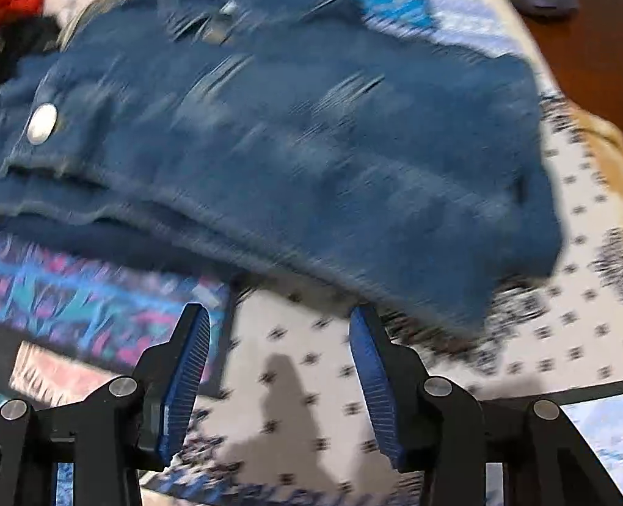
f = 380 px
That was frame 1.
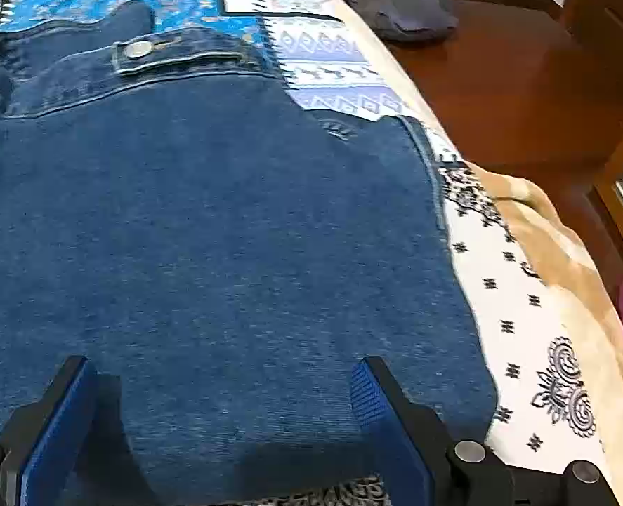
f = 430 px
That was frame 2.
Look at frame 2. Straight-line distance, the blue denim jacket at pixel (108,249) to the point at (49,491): 10 cm.
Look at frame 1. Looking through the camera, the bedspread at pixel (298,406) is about 16 cm away.
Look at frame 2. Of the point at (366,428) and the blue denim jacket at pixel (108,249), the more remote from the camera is the blue denim jacket at pixel (108,249).
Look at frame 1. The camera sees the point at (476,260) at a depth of 16 cm.
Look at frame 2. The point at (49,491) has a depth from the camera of 6 cm.
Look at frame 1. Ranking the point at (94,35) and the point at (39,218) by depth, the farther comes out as the point at (94,35).
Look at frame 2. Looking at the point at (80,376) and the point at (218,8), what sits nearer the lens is the point at (80,376).
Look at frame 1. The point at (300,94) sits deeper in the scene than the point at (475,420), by 10 cm.
